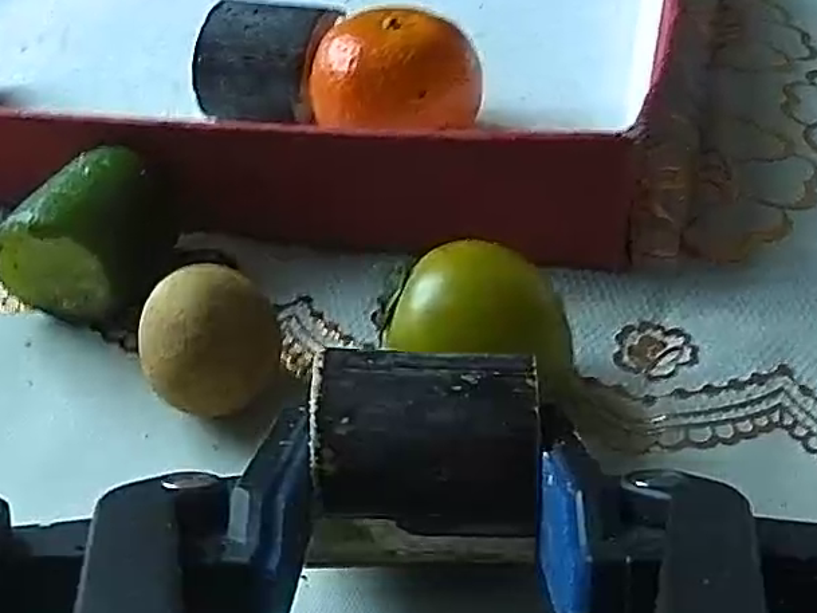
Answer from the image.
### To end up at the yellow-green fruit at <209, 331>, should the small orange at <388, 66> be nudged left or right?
Left.

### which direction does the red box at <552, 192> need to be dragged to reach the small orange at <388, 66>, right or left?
Left.

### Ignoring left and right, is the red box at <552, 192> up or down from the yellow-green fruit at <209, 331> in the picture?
Up.

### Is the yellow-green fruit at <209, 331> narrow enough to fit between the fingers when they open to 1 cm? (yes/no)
No.

